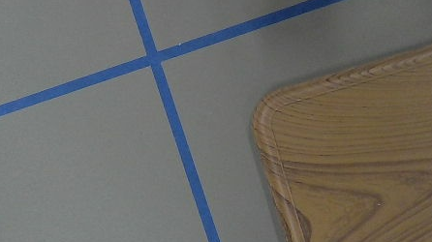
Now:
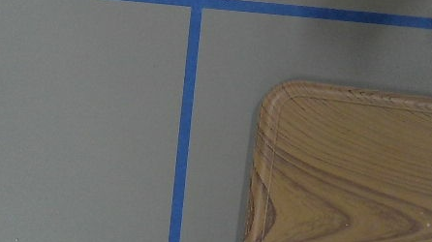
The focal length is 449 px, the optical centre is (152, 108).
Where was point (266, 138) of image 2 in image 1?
[271, 157]
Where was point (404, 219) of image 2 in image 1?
[431, 176]
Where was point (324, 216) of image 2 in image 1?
[354, 205]
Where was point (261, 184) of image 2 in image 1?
[283, 200]
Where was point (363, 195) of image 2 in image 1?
[383, 170]
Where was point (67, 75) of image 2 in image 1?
[68, 175]
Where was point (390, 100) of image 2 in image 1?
[369, 72]
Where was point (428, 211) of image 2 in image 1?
out of view
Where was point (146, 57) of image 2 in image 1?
[130, 128]
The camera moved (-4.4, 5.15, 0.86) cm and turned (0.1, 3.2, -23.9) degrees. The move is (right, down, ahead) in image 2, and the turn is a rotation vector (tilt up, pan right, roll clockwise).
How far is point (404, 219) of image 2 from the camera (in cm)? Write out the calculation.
In image 1: (431, 176)
Lens distortion: small
With the camera's turn undone = (431, 176) rotated by (-0.1, -3.2, 23.9) degrees = (349, 274)
Shift in x = 349 - 404 = -55 px
Pixels from centre = 349 - 152 = 197 px
Depth = (focal length * move right - pixels from centre * move ahead) / shift = (449 * (-4.4) - 197 * 0.86) / (-55) = (-1975.6 - 169.42) / (-55) = -2145.02 / (-55) = 39.0 cm
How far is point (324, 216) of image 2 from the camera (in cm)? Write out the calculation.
In image 1: (354, 205)
Lens distortion: small
With the camera's turn undone = (354, 205) rotated by (-0.1, -3.2, 23.9) degrees = (270, 271)
Shift in y = 271 - 216 = 55 px
Pixels from centre = 271 - 108 = 163 px
Depth = (focal length * move down - pixels from centre * move ahead) / shift = (449 * 5.15 - 163 * 0.86) / 55 = (2312.35 - 140.18) / 55 = 2172.17 / 55 = 39.5 cm
